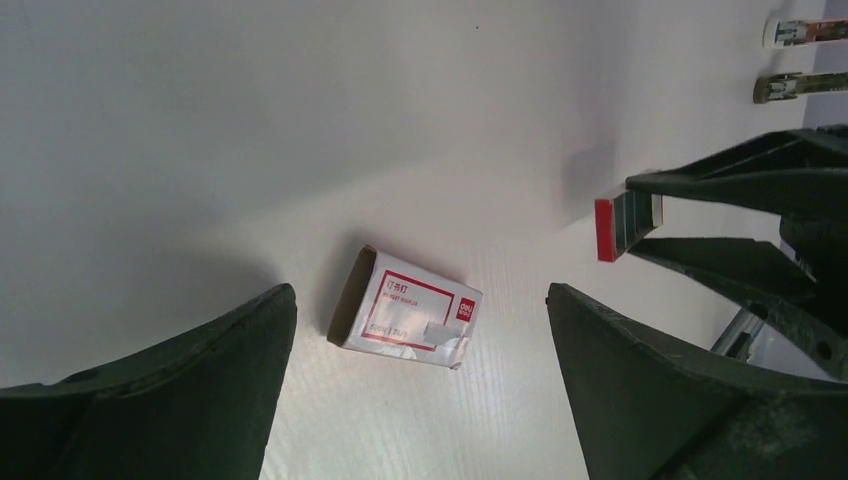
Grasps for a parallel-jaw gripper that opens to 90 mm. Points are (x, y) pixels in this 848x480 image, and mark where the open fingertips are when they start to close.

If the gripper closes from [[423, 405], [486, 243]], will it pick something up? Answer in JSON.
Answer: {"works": true}

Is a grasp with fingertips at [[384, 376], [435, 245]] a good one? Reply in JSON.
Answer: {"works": true}

